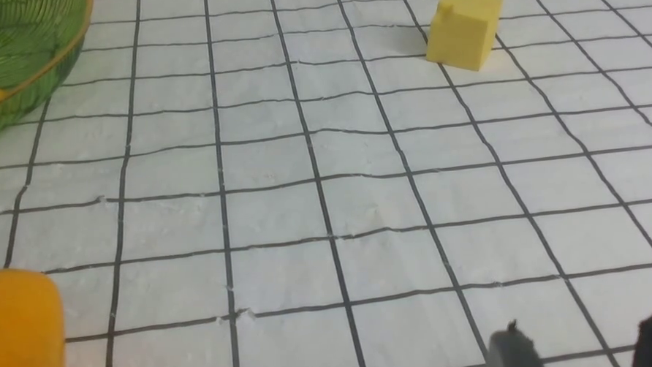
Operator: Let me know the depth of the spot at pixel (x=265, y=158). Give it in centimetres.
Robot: 36.6
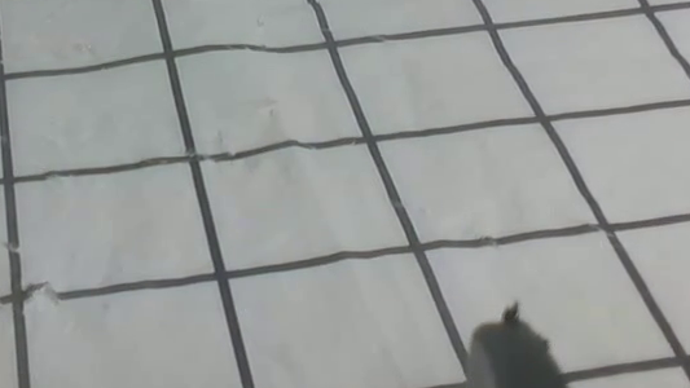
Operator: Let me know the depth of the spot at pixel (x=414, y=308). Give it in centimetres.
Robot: 29.7
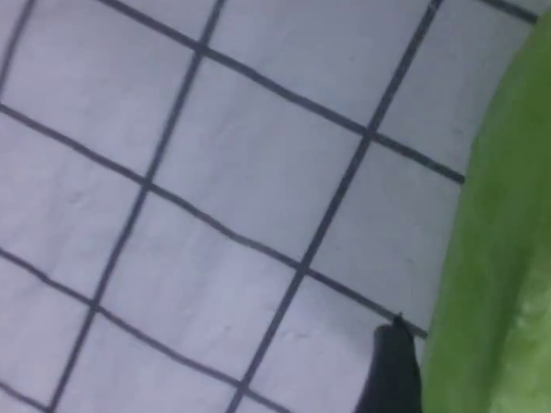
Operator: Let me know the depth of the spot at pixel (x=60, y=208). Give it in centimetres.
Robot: 22.3
